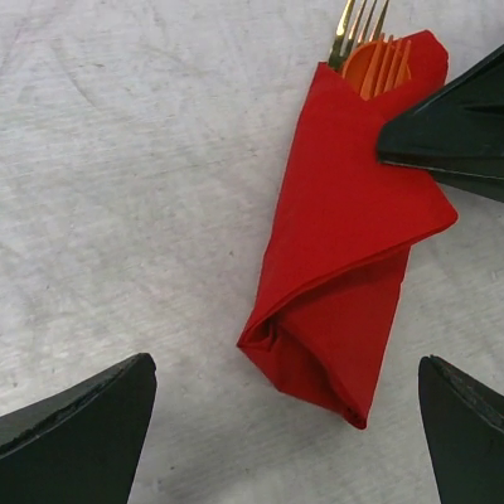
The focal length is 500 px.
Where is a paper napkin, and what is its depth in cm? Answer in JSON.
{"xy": [339, 266], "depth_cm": 18.0}
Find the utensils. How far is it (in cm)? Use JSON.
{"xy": [374, 51], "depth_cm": 25.7}
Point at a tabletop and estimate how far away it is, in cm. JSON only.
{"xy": [57, 189], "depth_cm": 21.5}
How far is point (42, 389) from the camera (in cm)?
20.1
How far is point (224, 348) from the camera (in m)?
0.225
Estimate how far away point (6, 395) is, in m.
0.197
